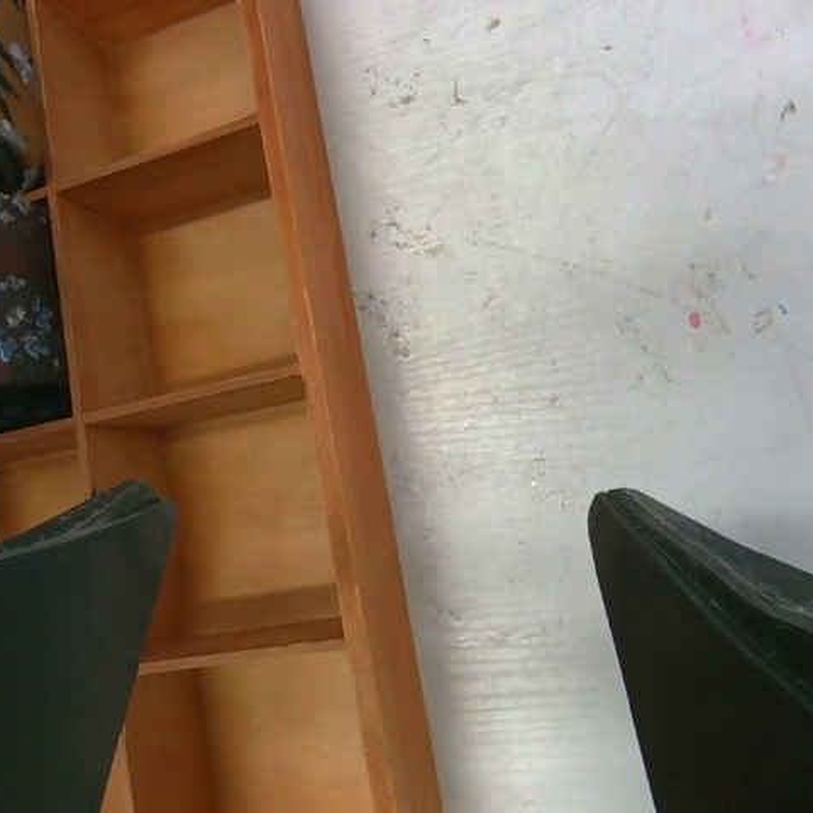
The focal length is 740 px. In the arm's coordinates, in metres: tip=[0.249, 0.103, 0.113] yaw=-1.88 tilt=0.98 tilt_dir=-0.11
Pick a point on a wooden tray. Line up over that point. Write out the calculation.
Wooden tray: pixel (214, 346)
Where the gripper would land: (474, 483)
Error right in the picture ≈ -0.100 m
Error up in the picture ≈ 0.053 m
Picture right, in the arm's axes = (cos(yaw), sin(yaw)) = (cos(-1.88), sin(-1.88)) = (-0.304, -0.953)
Picture up, in the arm's axes = (-sin(yaw), cos(yaw)) = (0.953, -0.304)
Move = error right · picture right + error up · picture up = -0.100 · (-0.304, -0.953) + 0.053 · (0.953, -0.304) = (0.081, 0.079) m
Target = tip + move = (0.249, 0.103) + (0.081, 0.079) = (0.330, 0.182) m
Distance to move = √(0.081² + 0.079²) = 0.113 m
Lined up to begin with (within 0.02 m)? 0.113 ≥ 0.02, so no
